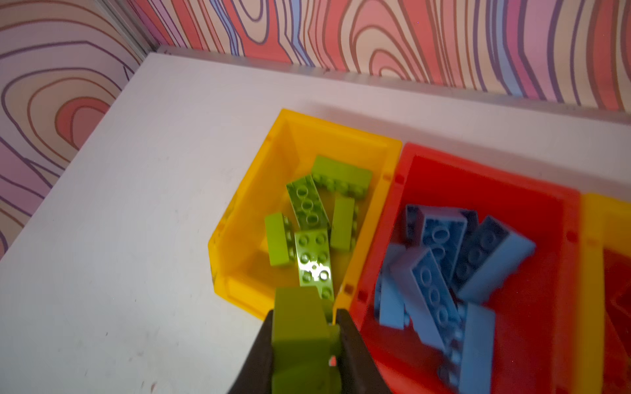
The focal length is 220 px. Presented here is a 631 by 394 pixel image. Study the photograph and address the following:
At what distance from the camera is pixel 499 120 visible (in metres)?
0.27

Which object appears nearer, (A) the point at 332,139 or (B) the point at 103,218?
(A) the point at 332,139

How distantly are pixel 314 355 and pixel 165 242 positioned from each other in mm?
278

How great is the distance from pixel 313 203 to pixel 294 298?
0.527 ft

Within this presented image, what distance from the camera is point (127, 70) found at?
1.484 ft

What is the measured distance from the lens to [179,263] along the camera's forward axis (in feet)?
0.88

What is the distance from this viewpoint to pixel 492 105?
0.903 feet

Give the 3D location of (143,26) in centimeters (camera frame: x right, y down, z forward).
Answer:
(-31.5, -31.3, 43.6)

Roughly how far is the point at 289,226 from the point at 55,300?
0.32 metres

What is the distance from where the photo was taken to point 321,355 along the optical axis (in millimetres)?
68

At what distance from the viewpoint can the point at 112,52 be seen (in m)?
0.42

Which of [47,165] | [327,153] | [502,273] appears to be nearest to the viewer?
[502,273]

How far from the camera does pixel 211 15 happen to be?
0.36 meters

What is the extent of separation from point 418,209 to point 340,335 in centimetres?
15.5

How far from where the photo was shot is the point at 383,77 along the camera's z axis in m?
0.34

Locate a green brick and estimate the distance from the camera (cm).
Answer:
[296,337], 6.7 cm

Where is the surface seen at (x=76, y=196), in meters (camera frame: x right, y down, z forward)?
(-0.343, 0.001, 0.334)

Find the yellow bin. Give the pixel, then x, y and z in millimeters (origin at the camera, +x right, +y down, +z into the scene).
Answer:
(244, 211), at (-54, 14, 204)

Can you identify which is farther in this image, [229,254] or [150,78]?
[150,78]
